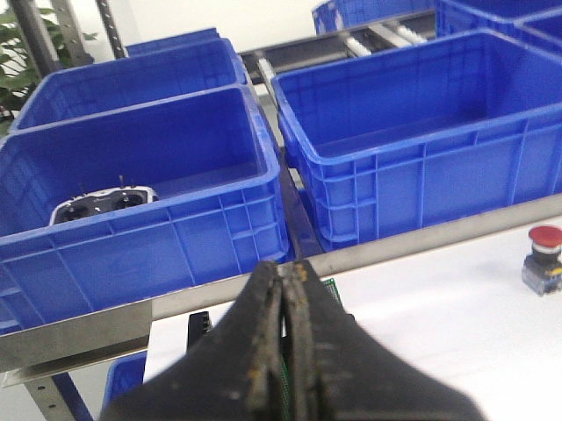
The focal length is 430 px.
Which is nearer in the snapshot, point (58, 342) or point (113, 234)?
point (113, 234)

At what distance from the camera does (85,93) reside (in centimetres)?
103.1

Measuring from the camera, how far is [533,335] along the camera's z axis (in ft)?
1.545

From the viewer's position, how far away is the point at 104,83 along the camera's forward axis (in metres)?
1.026

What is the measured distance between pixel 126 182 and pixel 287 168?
1.018 ft

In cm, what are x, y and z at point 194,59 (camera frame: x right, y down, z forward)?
(-20.9, -31.6, 103.6)

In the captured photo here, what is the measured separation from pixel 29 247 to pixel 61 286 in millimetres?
71

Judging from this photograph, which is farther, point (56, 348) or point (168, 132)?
point (168, 132)

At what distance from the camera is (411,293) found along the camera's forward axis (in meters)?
0.558

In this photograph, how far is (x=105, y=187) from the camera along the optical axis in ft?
2.708

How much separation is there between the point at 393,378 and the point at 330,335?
0.057ft

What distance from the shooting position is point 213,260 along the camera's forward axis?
0.581 meters

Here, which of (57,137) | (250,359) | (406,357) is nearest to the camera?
(250,359)

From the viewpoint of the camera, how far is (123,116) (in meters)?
0.759

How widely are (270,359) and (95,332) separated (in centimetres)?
59.0

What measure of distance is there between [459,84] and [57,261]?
76.2 cm

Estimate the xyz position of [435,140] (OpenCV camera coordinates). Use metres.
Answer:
(0.193, -0.063, 0.542)

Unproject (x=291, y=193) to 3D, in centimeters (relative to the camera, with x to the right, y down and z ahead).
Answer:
(1.6, 0.4, 73.2)

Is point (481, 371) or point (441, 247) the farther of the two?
point (441, 247)

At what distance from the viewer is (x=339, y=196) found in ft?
1.853

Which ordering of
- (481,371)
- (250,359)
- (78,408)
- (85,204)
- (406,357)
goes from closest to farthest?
1. (250,359)
2. (481,371)
3. (406,357)
4. (85,204)
5. (78,408)

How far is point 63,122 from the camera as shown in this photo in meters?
0.750

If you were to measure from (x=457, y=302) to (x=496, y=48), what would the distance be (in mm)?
505
